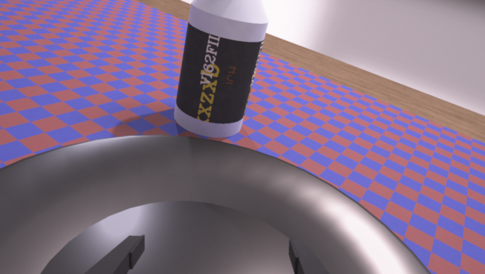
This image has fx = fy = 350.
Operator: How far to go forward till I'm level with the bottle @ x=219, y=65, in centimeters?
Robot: 14.1 centimeters
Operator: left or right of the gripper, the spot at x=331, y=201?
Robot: right
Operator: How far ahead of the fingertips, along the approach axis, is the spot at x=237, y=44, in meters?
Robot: 0.136 meters
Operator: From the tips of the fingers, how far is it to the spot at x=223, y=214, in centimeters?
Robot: 7.0 centimeters
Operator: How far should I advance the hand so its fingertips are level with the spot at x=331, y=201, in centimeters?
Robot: 8.8 centimeters
